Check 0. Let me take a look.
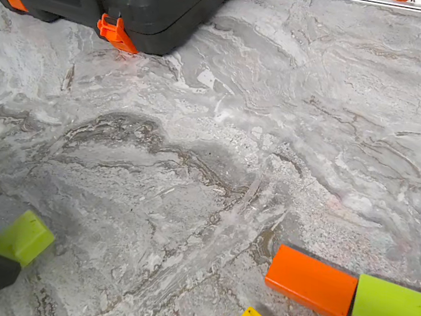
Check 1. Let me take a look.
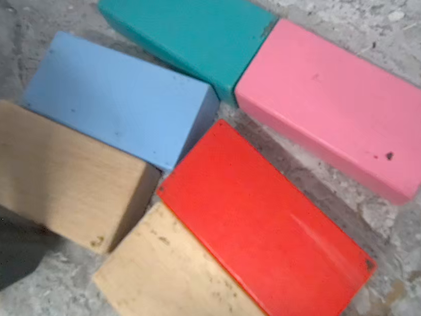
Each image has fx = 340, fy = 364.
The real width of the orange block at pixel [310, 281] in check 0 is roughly 3.1 cm.
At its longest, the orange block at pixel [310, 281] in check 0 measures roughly 6.1 cm.
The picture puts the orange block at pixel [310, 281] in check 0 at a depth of 24.1 cm.
